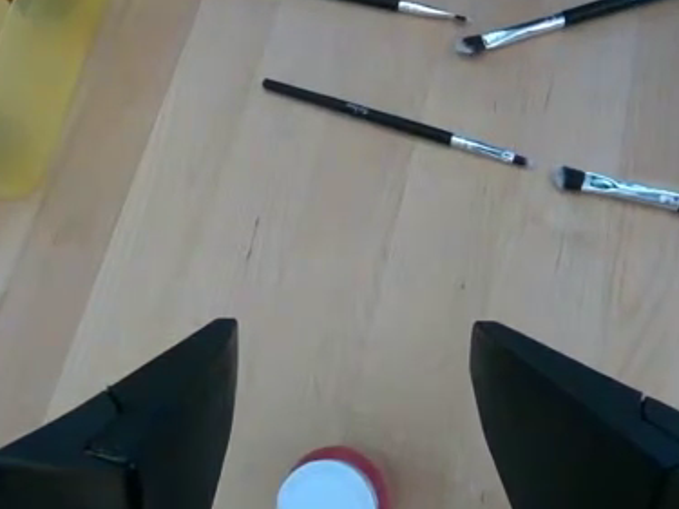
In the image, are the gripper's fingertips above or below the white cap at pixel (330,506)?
above
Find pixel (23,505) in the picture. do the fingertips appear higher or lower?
higher
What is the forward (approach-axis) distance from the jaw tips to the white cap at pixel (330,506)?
roughly 25 millimeters
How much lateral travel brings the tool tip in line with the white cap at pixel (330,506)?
left by 2 millimeters
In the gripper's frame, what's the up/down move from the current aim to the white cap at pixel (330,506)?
down by 63 millimeters
